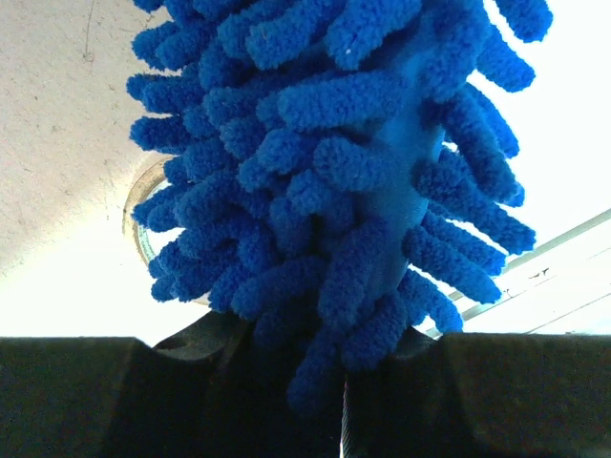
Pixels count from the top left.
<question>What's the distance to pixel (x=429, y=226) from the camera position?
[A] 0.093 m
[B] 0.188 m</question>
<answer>[A] 0.093 m</answer>
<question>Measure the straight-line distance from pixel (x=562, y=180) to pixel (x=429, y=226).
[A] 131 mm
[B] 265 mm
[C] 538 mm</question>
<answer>[A] 131 mm</answer>
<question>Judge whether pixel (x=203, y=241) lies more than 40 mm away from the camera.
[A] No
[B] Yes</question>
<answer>[B] Yes</answer>
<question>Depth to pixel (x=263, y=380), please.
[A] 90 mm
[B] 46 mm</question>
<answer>[A] 90 mm</answer>
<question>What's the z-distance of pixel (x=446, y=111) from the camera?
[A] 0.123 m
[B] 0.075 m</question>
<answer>[B] 0.075 m</answer>
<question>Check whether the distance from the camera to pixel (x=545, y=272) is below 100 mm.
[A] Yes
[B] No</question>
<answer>[B] No</answer>
